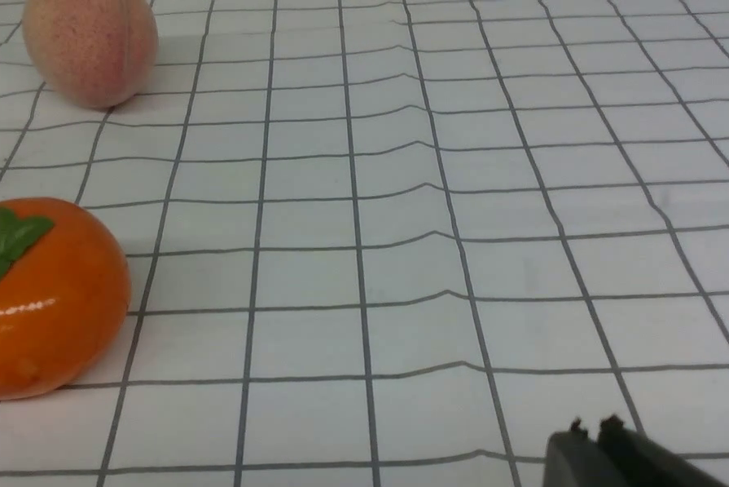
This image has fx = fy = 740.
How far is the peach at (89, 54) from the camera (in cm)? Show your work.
Physical span ≈ 7.0 cm
Endpoints: (28, 54), (155, 54)
Span in pixels = 155 − 28 = 127 px
Distance from the camera = focal length × physical span / span in pixels = 740 × 7.0 / 127 = 40.8 cm
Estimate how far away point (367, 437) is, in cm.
25.9
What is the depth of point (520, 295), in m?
0.306
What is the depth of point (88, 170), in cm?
39.8
